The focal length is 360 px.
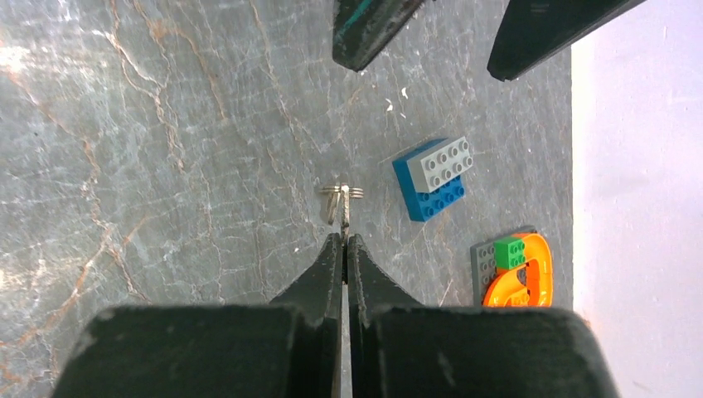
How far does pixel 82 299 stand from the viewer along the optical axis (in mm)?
213

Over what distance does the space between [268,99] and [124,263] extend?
0.492 ft

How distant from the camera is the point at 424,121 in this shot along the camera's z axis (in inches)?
14.49

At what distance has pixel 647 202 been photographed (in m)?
0.508

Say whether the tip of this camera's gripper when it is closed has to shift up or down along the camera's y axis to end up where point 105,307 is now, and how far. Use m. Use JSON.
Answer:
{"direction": "down", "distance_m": 0.049}

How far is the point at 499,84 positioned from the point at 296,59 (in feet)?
0.905

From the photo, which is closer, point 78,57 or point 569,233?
point 78,57

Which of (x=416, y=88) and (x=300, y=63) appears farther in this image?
(x=416, y=88)

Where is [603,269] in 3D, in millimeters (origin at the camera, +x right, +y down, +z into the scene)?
(400, 108, 559)

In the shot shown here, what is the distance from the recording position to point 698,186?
466mm

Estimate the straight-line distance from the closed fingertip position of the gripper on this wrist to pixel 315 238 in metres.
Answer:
0.155

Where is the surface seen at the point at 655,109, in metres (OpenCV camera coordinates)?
(0.423, -0.126, 0.492)

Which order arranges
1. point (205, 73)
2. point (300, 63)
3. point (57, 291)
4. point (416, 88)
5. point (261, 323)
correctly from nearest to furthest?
1. point (261, 323)
2. point (57, 291)
3. point (205, 73)
4. point (300, 63)
5. point (416, 88)

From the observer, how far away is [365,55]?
10.3 cm

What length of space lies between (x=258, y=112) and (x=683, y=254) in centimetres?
58.1

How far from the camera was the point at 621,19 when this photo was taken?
1.683ft

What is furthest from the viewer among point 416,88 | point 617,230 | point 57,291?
point 617,230

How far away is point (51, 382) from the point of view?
0.676ft

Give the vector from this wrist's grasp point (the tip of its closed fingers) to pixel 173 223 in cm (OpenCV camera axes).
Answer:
(-11.7, -0.1, 9.0)

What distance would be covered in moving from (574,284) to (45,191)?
668 mm

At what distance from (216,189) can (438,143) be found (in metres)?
0.214

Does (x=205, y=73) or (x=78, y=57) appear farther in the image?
(x=205, y=73)

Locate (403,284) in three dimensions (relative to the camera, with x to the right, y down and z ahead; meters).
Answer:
(0.054, 0.085, 0.360)

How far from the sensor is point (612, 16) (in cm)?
12.1

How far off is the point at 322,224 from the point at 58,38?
20.9 centimetres

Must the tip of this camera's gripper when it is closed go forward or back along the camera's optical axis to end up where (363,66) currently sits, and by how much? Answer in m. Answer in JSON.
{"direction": "back", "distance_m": 0.042}

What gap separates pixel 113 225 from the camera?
22.0cm
